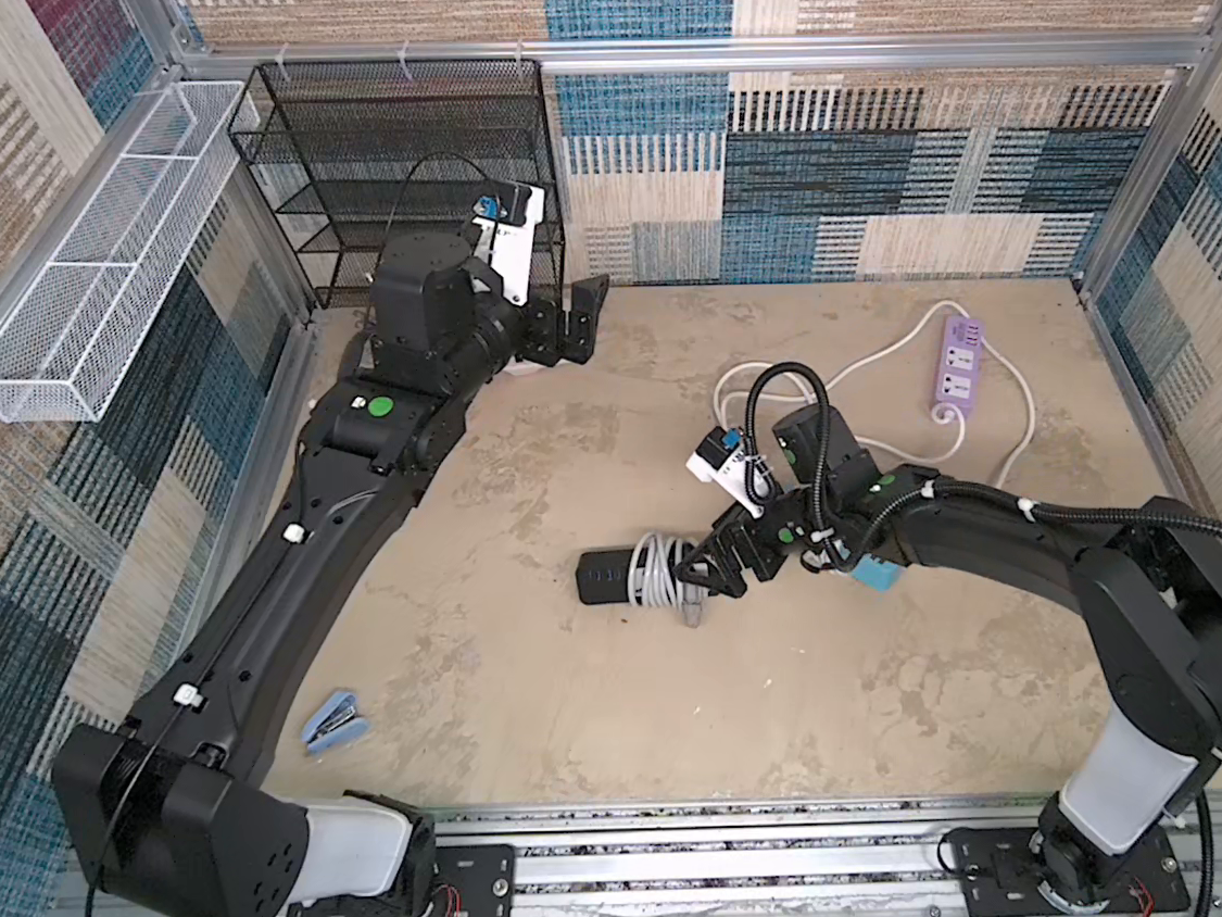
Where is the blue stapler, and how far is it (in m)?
(339, 723), 0.823 m
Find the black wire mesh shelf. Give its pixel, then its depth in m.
(357, 162), 1.102 m
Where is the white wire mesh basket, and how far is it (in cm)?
(70, 344), 72.0 cm
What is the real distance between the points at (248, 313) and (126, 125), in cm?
32.3
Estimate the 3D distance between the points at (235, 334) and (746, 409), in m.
0.709
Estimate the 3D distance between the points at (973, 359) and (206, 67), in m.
1.011
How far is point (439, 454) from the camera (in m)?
0.544
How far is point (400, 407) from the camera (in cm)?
52.6
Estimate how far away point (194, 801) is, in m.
0.383
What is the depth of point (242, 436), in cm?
110.8
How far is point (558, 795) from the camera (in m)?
0.803
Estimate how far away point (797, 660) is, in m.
0.886
